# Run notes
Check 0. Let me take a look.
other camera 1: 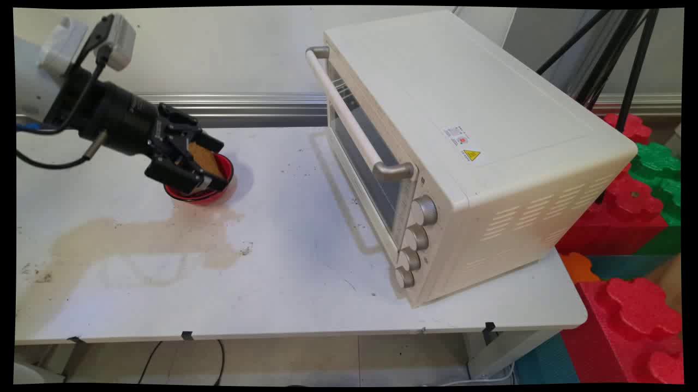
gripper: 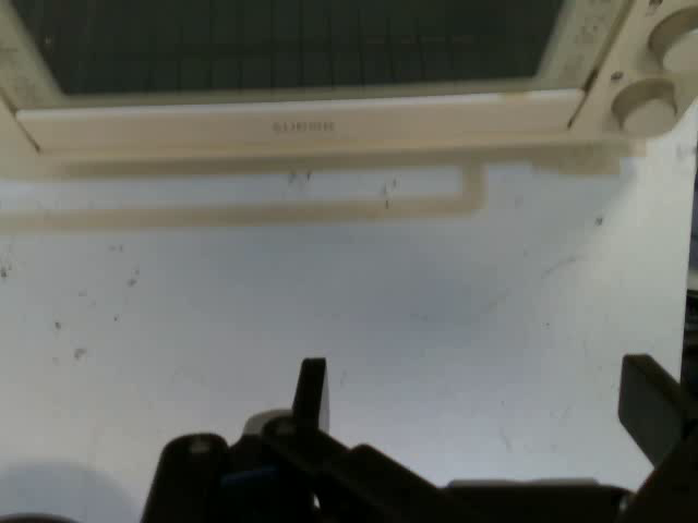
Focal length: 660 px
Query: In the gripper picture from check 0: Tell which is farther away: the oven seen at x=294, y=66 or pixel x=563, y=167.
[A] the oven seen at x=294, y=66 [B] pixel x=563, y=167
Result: [B]
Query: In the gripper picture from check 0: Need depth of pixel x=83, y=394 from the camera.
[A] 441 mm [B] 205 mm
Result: [A]
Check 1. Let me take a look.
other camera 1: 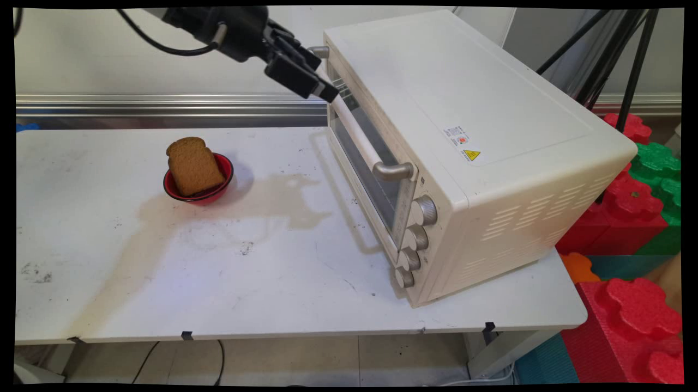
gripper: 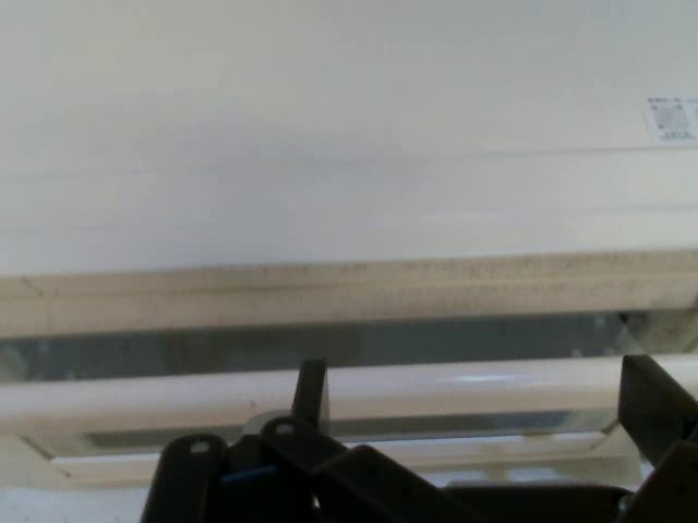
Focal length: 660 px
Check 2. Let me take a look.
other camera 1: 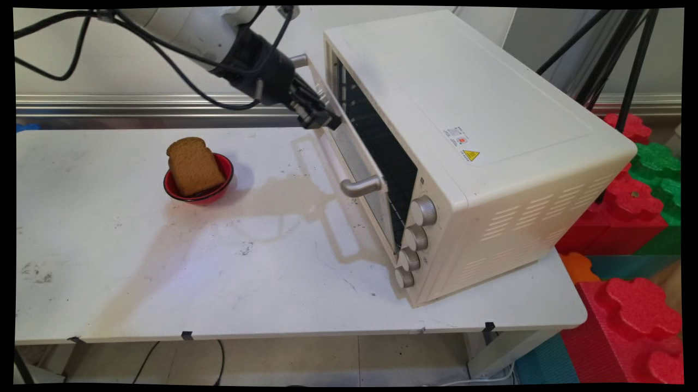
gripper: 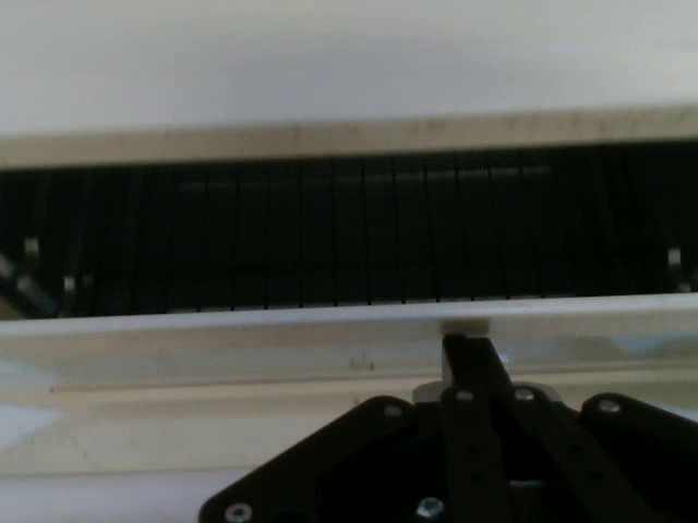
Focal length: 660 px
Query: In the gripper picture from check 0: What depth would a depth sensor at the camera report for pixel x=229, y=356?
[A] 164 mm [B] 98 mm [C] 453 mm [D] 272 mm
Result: [C]
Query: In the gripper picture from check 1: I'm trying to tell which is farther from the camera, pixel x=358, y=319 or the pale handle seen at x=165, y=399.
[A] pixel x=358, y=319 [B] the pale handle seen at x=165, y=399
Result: [A]
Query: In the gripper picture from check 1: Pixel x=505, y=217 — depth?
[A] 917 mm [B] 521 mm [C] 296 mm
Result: [C]
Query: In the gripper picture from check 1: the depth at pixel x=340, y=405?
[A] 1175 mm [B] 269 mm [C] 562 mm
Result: [B]
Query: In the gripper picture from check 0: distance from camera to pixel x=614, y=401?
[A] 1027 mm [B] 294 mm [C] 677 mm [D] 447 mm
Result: [D]
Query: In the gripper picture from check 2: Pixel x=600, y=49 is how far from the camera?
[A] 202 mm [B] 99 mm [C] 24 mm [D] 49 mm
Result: [A]
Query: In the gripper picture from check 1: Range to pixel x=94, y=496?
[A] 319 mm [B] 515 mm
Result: [B]
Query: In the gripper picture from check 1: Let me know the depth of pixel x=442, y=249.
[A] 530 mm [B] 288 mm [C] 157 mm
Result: [B]
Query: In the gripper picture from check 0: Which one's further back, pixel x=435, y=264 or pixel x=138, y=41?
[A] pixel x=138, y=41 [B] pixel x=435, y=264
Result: [B]
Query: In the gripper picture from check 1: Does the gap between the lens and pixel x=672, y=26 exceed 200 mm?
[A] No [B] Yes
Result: [B]
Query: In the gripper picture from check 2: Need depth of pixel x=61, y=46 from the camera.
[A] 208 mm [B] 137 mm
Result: [A]
